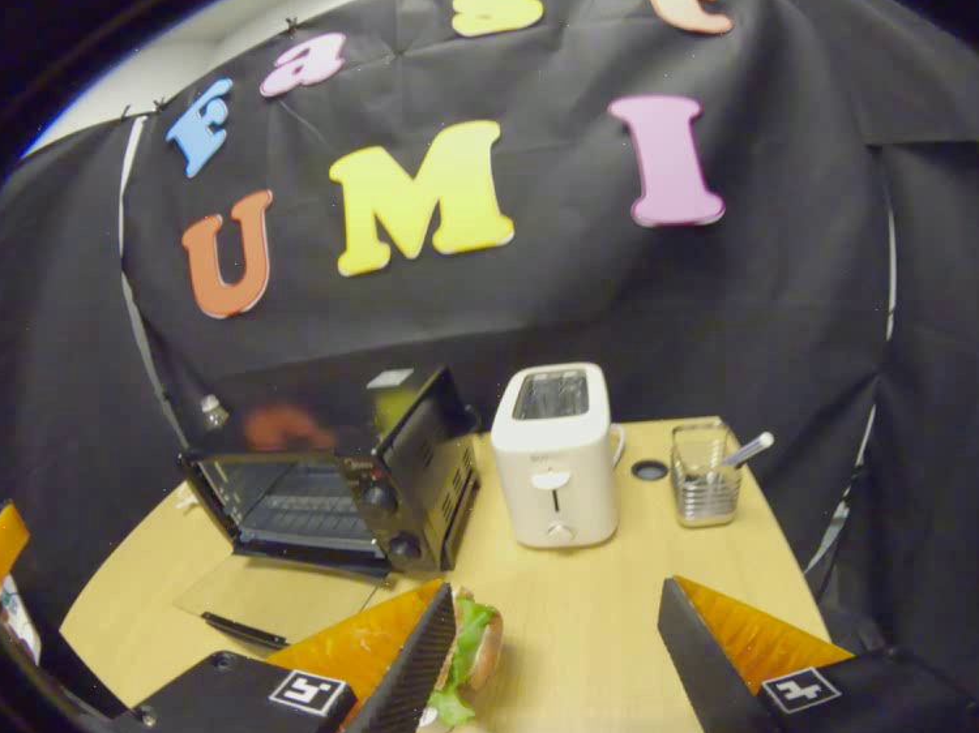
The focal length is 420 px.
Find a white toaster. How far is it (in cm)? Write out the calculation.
Pixel: (558, 454)
Edges: (494, 464), (619, 450)
Size in pixels = sqrt((619 - 494)**2 + (464 - 450)**2) = 126 px
Physical size ~ 13.4 cm
Distance = focal length * physical size / size in pixels = 420 * 13.4 / 126 = 44.7 cm
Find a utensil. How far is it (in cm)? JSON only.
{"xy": [710, 474], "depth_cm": 47.6}
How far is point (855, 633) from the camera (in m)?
0.667
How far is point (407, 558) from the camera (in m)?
0.398
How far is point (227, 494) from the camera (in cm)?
46.5
